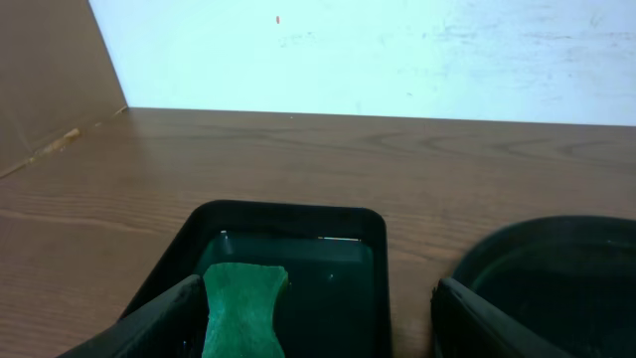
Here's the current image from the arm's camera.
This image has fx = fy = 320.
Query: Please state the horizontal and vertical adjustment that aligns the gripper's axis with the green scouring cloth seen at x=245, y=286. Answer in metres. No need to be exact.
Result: 0.06 m to the left, then 0.11 m down
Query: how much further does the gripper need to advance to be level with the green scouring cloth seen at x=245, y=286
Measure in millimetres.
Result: about 119 mm
